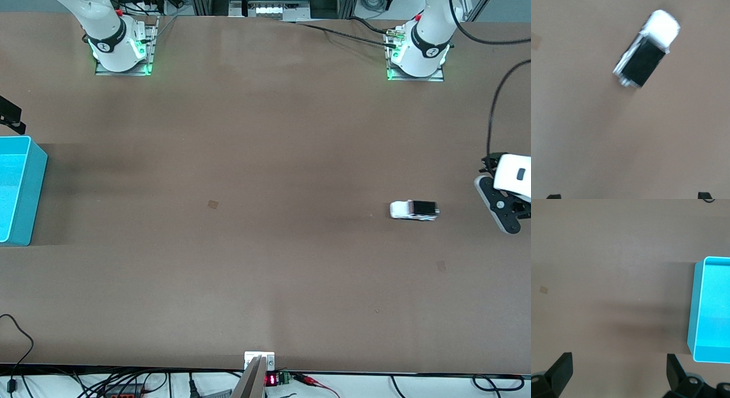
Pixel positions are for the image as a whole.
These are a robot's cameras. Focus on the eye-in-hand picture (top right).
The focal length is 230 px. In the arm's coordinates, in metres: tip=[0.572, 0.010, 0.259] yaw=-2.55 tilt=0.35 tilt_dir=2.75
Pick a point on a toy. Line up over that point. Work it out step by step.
Toy: pixel (647, 58)
Where the gripper would land: (609, 91)
Gap right in the picture ≈ 0.063 m
Gap up in the picture ≈ 0.059 m
Picture right, in the arm's axes = (cos(yaw), sin(yaw)) = (cos(-2.55), sin(-2.55)) = (-0.830, -0.558)
Picture up, in the arm's axes = (-sin(yaw), cos(yaw)) = (0.558, -0.830)
Move = gap right · picture right + gap up · picture up = 0.063 · (-0.830, -0.558) + 0.059 · (0.558, -0.830) = (-0.019, -0.084) m
New position = tip + move = (0.572, 0.010) + (-0.019, -0.084) = (0.553, -0.074) m
Length of the move = √((-0.019)² + (-0.084)²) = 0.086 m
Already lined up (within 0.02 m)? 0.086 ≥ 0.02, so no
